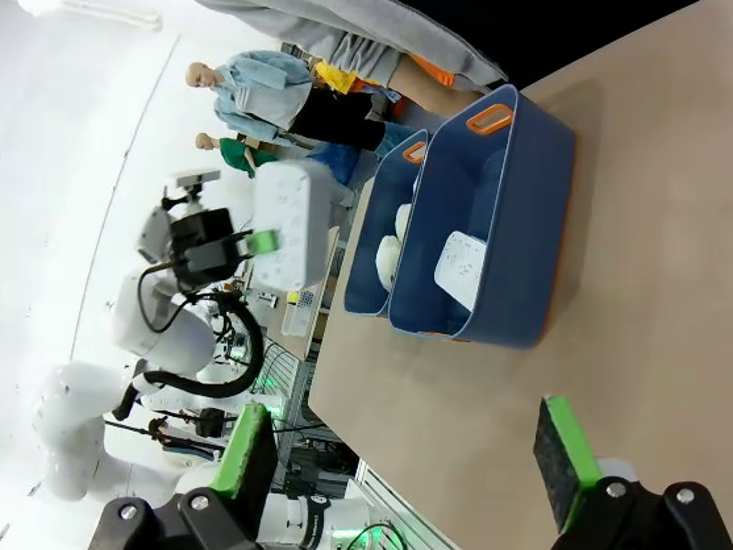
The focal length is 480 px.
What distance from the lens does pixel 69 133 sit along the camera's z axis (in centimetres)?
388.9

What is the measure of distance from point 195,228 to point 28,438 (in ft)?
15.93

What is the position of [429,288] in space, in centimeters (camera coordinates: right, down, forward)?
(8.2, 1.8, 61.5)

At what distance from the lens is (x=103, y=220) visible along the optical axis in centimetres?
407.8

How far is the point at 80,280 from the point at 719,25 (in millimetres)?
4801

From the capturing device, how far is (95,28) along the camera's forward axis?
3889 mm

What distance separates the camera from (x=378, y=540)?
0.96 metres

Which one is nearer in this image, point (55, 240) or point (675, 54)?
point (675, 54)

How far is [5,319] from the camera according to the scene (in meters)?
3.71

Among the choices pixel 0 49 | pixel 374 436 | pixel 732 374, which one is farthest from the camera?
pixel 0 49

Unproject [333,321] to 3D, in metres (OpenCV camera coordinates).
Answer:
(-0.078, 0.110, 1.123)

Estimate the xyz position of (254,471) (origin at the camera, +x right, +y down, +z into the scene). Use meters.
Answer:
(-0.030, 0.052, 0.117)

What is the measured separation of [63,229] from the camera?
154.61 inches

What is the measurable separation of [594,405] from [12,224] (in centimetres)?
497.0

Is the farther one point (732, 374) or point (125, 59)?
point (125, 59)

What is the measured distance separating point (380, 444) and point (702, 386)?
52.4cm

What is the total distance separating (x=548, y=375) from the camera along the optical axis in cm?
43.4

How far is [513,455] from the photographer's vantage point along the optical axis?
44.1 cm

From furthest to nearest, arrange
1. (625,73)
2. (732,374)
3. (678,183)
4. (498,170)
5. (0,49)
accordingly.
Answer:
(0,49) → (498,170) → (625,73) → (678,183) → (732,374)

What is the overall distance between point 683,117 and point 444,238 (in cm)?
34.6

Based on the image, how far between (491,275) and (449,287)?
0.402 feet

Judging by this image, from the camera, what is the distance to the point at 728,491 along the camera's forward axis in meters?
0.23
